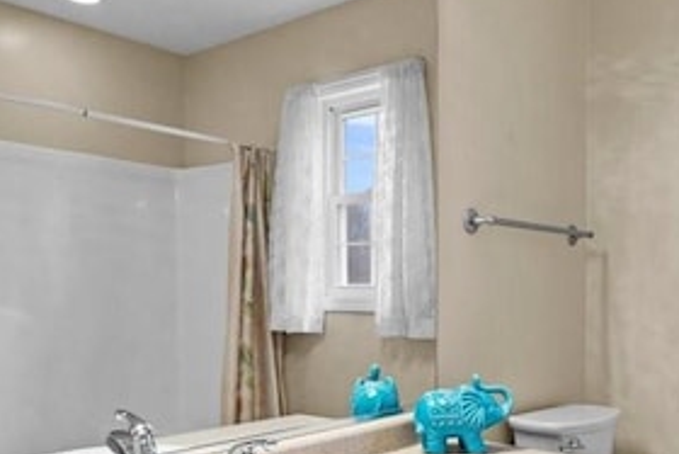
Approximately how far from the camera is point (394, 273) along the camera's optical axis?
5.84 ft

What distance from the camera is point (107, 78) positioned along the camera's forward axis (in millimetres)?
1319

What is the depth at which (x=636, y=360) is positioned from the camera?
2421mm

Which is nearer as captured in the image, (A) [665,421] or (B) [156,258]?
(B) [156,258]

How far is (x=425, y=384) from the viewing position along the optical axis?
1.85 m

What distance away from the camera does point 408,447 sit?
176 centimetres

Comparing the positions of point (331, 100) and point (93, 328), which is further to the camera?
point (331, 100)

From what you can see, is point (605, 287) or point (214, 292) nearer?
point (214, 292)

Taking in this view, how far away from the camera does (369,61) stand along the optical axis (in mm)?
1787

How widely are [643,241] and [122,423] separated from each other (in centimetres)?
181

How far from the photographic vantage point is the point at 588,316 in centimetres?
254

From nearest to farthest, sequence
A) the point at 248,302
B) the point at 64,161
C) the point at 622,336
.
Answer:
the point at 64,161, the point at 248,302, the point at 622,336

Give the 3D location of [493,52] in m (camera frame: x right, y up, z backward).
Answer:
(0.45, 0.50, -2.18)

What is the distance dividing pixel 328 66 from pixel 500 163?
719mm

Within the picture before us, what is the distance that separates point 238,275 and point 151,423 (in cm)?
32

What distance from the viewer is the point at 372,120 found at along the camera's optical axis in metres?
1.76

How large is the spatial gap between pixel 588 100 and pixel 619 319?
77 cm

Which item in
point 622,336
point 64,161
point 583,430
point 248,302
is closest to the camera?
point 64,161

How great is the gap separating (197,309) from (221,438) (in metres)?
0.25

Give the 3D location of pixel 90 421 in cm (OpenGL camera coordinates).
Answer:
(-40, -32, -127)

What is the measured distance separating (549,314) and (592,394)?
394 millimetres

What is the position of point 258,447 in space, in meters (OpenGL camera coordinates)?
(-0.15, -0.43, -1.45)

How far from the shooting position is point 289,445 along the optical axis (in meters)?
1.52
